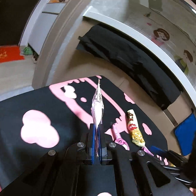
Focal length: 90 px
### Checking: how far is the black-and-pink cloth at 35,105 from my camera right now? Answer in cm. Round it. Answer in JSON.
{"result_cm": 17}

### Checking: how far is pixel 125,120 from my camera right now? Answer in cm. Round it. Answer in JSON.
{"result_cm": 33}

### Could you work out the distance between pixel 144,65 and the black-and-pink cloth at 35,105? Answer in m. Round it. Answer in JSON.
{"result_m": 0.46}

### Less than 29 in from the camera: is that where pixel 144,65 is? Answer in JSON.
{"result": true}

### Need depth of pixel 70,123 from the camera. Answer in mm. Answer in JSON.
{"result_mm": 199}

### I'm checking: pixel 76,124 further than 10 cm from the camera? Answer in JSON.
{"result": true}

